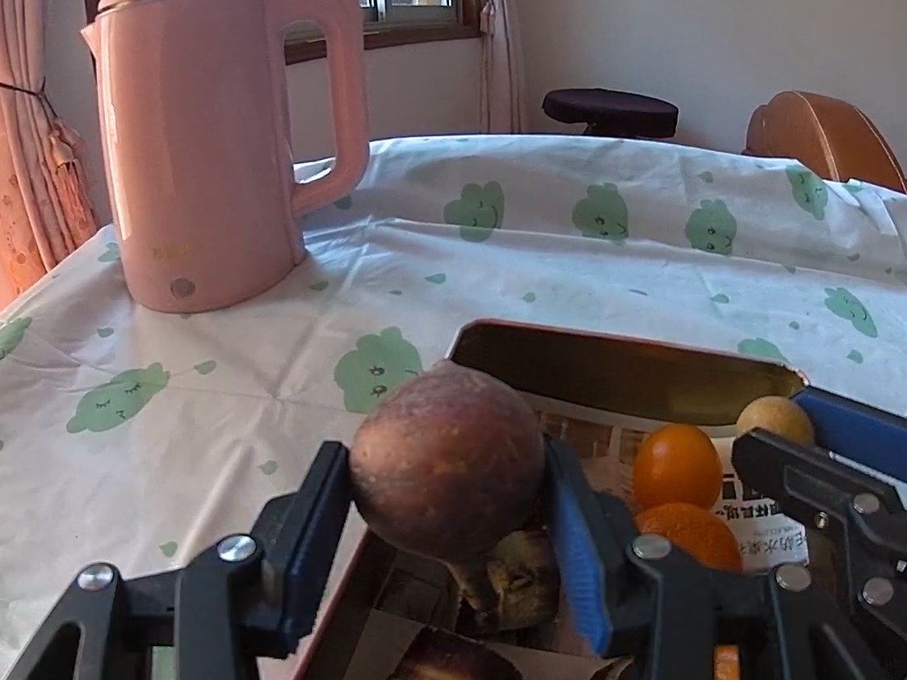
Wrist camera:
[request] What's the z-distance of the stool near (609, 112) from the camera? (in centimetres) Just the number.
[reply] 177.3
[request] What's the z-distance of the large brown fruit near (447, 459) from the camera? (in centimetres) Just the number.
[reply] 9.6
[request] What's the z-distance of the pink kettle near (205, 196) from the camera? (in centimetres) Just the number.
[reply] 27.1
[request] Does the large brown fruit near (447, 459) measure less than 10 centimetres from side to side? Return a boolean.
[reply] true
